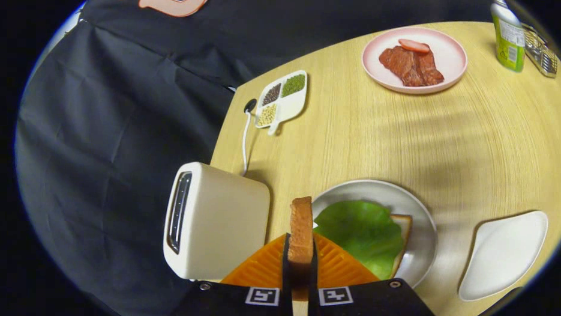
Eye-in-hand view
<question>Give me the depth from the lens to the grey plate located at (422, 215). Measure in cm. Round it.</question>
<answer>The grey plate located at (422, 215) is at a depth of 17 centimetres.</answer>
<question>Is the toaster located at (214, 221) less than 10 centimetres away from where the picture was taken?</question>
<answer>no</answer>
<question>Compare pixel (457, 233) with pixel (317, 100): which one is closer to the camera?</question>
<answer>Weighing pixel (457, 233) against pixel (317, 100) for camera distance, the nearer is pixel (457, 233).</answer>
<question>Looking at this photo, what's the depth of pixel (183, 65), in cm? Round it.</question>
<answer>From the lens, pixel (183, 65) is about 77 centimetres away.</answer>
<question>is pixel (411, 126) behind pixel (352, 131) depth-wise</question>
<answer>no</answer>
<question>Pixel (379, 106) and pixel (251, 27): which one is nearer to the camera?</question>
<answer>Comparing pixel (379, 106) and pixel (251, 27), the smaller distance from the camera belongs to pixel (379, 106).</answer>
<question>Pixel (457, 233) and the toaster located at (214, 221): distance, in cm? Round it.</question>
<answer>Straight-line distance, pixel (457, 233) to the toaster located at (214, 221): 33 centimetres.</answer>
